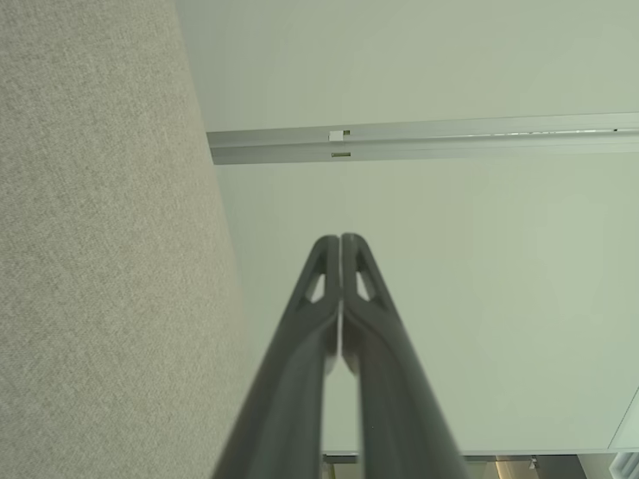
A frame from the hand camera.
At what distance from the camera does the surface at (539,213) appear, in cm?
Approx. 75.1 cm
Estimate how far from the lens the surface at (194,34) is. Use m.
Approx. 0.658 m
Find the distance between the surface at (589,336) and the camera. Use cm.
Approx. 90.1 cm
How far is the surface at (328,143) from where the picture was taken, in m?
Approx. 0.731 m
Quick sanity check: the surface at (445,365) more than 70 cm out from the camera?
Yes
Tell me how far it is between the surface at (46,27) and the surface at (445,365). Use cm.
Approx. 100.7 cm
